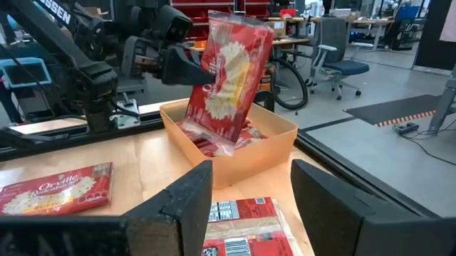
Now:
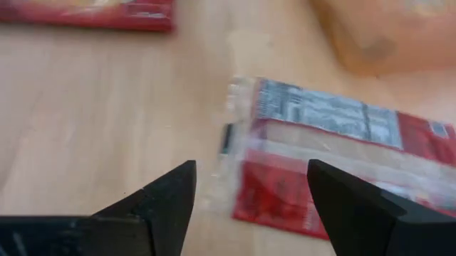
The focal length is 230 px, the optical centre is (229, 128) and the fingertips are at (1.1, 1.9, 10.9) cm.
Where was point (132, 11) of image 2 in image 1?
[81, 200]
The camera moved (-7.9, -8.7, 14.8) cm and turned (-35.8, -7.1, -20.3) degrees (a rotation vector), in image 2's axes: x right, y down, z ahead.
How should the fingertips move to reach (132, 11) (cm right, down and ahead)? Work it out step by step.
In image 1: (81, 200)
Lens distortion: small, but the parallax is too slight for a reliable depth
Depth ~ 17.9 cm
Right of the camera = (x - centre x) * depth / focal length = (132 - 229) * 17.9 / 230 = -7.5 cm
Down from the camera = (y - centre y) * depth / focal length = (11 - 128) * 17.9 / 230 = -9.1 cm
Offset = (right, down, depth) - fingertips = (-7.5, -9.1, 17.9) - (1.1, 1.9, 10.9) = (-8.6, -11.0, 7.0) cm
Between the fingers? no
